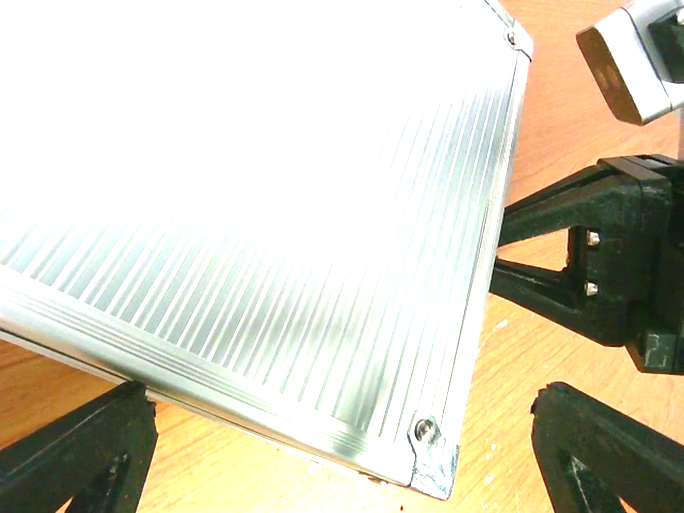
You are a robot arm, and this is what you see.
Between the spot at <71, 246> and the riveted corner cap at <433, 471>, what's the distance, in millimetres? About 100 mm
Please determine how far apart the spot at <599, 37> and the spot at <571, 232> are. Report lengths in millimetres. About 74 mm
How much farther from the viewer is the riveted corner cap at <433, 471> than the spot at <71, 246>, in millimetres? About 31 mm
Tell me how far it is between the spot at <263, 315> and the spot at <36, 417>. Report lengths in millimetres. About 80 mm
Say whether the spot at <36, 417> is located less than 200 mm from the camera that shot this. Yes
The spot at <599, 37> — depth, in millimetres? About 150 mm
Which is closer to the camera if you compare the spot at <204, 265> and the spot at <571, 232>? The spot at <204, 265>
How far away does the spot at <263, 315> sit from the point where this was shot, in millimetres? About 95 mm
